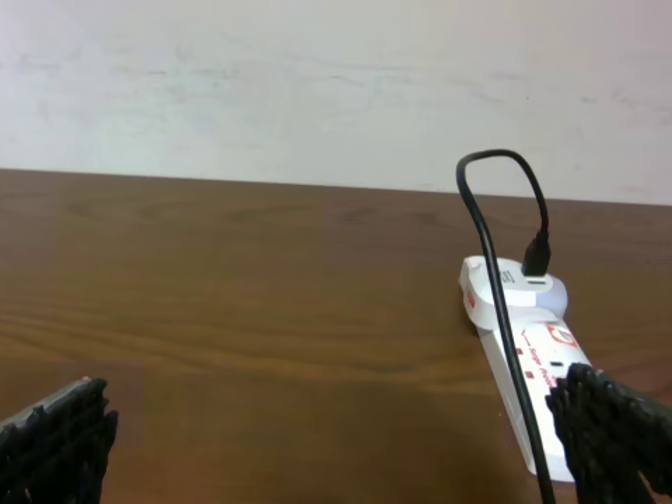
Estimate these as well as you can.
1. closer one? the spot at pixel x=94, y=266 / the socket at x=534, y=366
the socket at x=534, y=366
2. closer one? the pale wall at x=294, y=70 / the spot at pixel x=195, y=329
the spot at pixel x=195, y=329
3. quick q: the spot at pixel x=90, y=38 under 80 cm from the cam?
yes
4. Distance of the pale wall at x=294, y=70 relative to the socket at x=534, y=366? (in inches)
16.5 in
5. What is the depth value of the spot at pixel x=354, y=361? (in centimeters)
33.5 cm
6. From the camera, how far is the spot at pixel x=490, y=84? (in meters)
0.545 m
